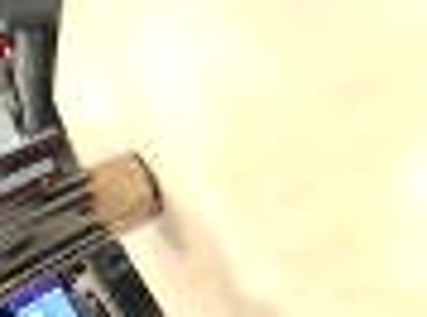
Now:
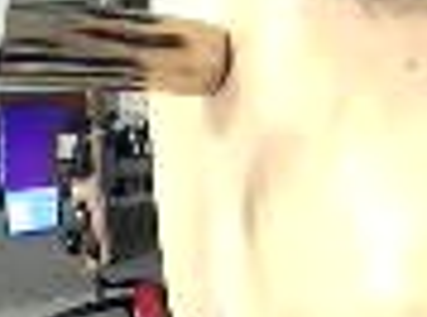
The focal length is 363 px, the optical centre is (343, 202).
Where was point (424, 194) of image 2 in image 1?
[381, 307]
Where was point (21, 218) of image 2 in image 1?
out of view
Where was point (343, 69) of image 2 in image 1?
[256, 192]
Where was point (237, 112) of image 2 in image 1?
[183, 226]
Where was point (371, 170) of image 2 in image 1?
[326, 286]
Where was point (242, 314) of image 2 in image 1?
out of view
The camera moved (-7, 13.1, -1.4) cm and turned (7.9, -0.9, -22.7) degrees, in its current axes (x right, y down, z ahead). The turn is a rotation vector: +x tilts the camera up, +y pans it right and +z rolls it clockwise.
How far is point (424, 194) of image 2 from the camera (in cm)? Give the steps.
Match in image 1: (381, 307)
Lens distortion: small
With the camera's turn undone = (381, 307) rotated by (-7.9, 0.9, 22.7) degrees = (333, 371)
Disparity in y = 371 - 194 = 177 px
Pixels from centre = 371 - 202 = 169 px
Depth = (focal length * move down - pixels from centre * move ahead) / disparity = (363 * 13.1 - 169 * (-1.4)) / 177 = (4755.3 - (-236.6)) / 177 = 4991.9 / 177 = 28.2 cm
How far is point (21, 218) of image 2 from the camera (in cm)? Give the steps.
Match in image 1: out of view, so can't triangulate
Estimated depth ≈ 158.5 cm
